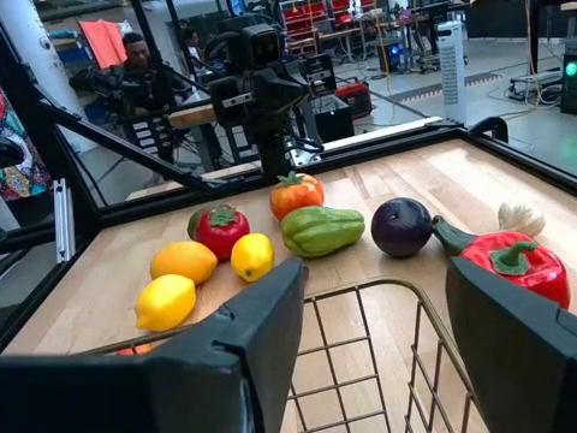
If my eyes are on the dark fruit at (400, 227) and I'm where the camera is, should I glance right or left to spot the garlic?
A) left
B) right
B
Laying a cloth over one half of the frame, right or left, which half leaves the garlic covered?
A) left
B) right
B
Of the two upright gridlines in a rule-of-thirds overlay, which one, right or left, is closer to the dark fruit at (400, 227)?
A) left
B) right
B
